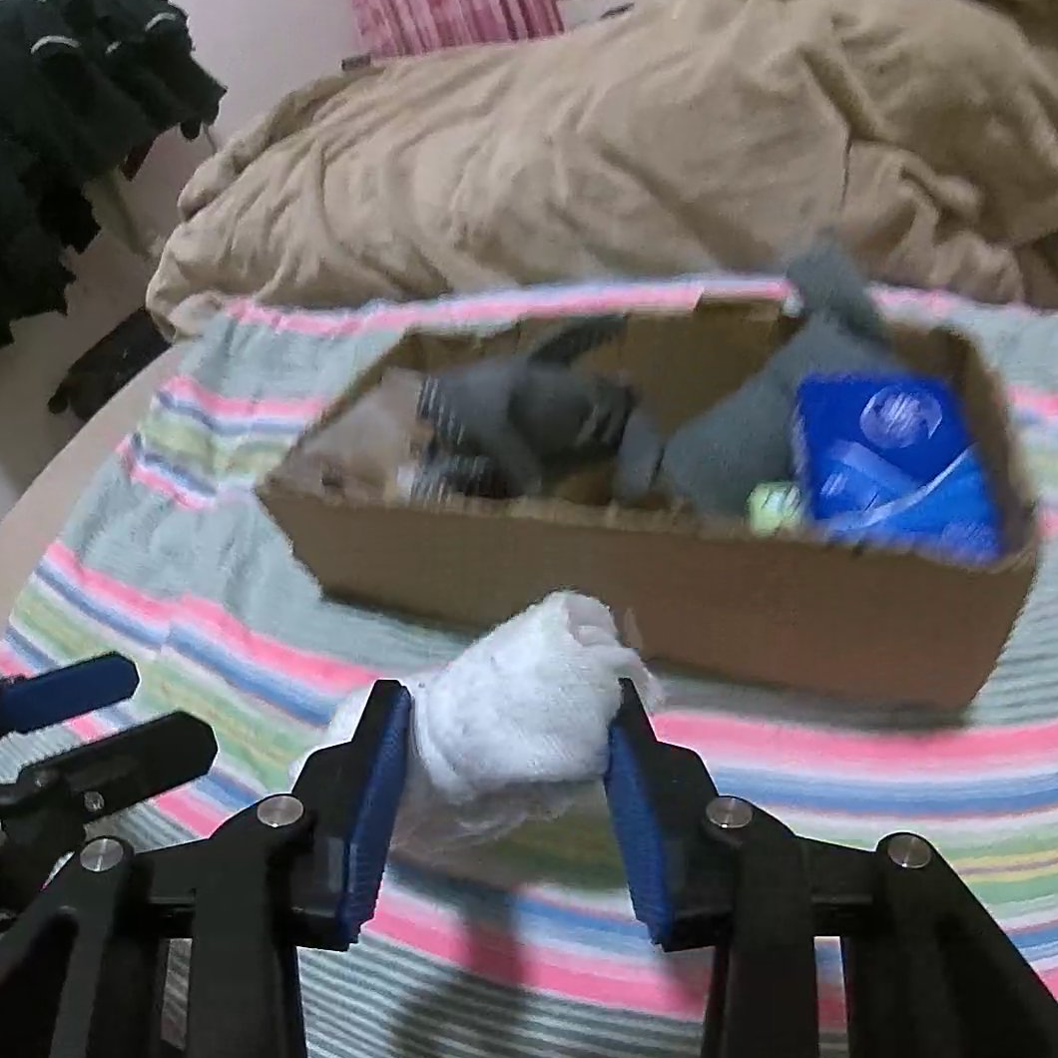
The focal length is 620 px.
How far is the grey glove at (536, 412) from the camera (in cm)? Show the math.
Actual span ~ 4.0 cm
Edge pixels: (515, 355), (557, 470)
Span in pixels = sqrt((557 - 515)**2 + (470 - 355)**2) = 122 px
Distance = focal length * actual span / span in pixels = 620 * 4.0 / 122 = 20.3 cm
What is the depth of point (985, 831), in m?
0.12
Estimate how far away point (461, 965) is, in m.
0.14
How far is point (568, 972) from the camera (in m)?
0.14
